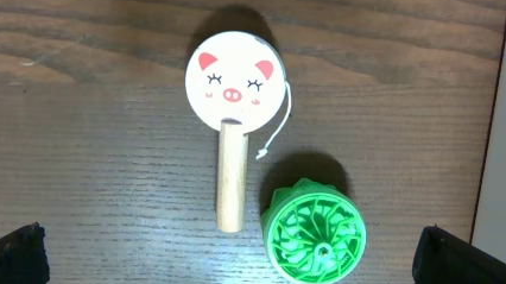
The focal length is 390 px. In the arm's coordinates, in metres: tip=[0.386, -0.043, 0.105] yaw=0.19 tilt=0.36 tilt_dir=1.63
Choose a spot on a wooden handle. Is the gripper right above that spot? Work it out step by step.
Wooden handle: at (234, 139)
Spot straight below the gripper: (213, 151)
Offset right in the image ≈ 0.010 m
Offset up in the image ≈ 0.010 m
Image right, in the arm's axes = (cos(yaw), sin(yaw)) = (cos(0.19), sin(0.19)) = (0.982, 0.189)
Image up, in the arm's axes = (-sin(yaw), cos(yaw)) = (-0.189, 0.982)
Move = offset right × image right + offset up × image up = 0.010 × (0.982, 0.189) + 0.010 × (-0.189, 0.982) = (0.008, 0.012) m
New position = tip + move = (0.386, -0.043) + (0.008, 0.012) = (0.394, -0.031) m
Length of the move = √(0.008² + 0.012²) = 0.014 m
Lined up (within 0.02 m)? 0.014 < 0.02, so yes
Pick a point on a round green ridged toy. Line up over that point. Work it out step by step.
Round green ridged toy: at (312, 223)
Spot straight below the gripper: (213, 151)
Offset right in the image ≈ 0.049 m
Offset up in the image ≈ -0.031 m
Image right, in the arm's axes = (cos(yaw), sin(yaw)) = (cos(0.19), sin(0.19)) = (0.982, 0.189)
Image up, in the arm's axes = (-sin(yaw), cos(yaw)) = (-0.189, 0.982)
Move = offset right × image right + offset up × image up = 0.049 × (0.982, 0.189) + (-0.031) × (-0.189, 0.982) = (0.054, -0.021) m
New position = tip + move = (0.386, -0.043) + (0.054, -0.021) = (0.440, -0.064) m
Length of the move = √(0.054² + (-0.021)²) = 0.058 m
Already lined up (within 0.02 m)? 0.058 ≥ 0.02, so no
